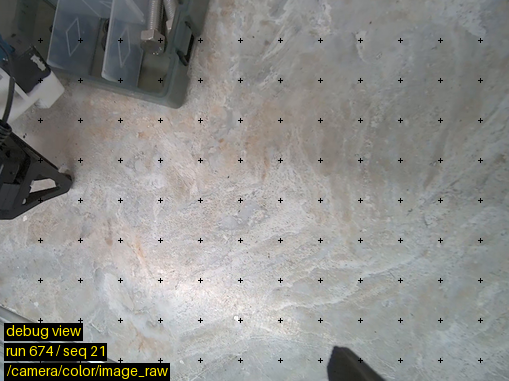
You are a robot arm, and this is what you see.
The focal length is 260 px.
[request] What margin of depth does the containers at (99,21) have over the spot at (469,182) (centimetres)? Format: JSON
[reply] {"value_cm": 3.8}
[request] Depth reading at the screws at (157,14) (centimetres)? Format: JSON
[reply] {"value_cm": 26.4}
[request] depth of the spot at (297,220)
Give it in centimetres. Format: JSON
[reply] {"value_cm": 26.2}
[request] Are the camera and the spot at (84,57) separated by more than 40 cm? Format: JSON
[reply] {"value": false}
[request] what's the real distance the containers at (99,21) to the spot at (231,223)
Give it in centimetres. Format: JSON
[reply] {"value_cm": 26.4}
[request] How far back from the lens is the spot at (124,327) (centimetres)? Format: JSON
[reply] {"value_cm": 28.0}
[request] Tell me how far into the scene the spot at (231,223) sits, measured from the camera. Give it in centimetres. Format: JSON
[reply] {"value_cm": 26.9}
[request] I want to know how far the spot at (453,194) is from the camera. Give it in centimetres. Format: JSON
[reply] {"value_cm": 24.9}
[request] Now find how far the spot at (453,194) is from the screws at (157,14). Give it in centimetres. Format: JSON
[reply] {"value_cm": 30.8}
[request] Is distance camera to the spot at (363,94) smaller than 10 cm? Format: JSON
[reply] {"value": false}
